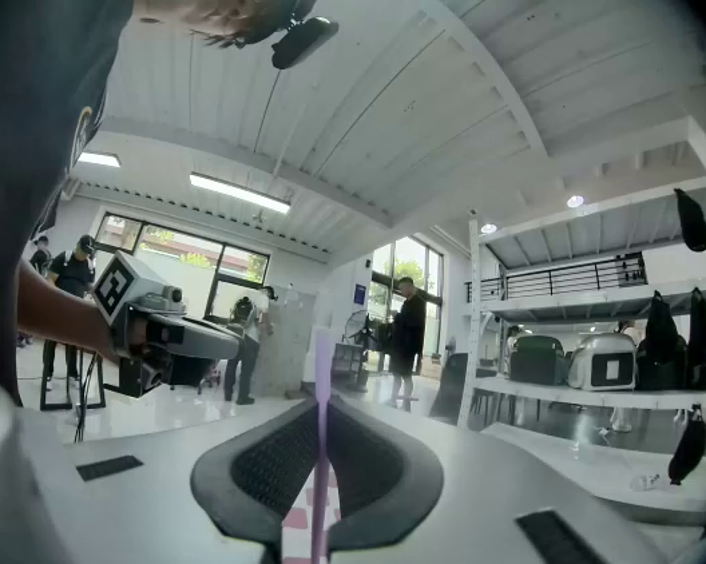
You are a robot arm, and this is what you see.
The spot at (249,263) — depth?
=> 3.63 meters.
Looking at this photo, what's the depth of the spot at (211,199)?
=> 2.71 meters.
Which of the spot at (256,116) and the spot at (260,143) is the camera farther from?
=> The spot at (260,143).
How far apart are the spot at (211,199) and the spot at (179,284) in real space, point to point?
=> 1.65 meters.
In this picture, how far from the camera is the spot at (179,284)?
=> 2.94 meters.
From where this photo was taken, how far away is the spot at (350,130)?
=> 1.58 meters.
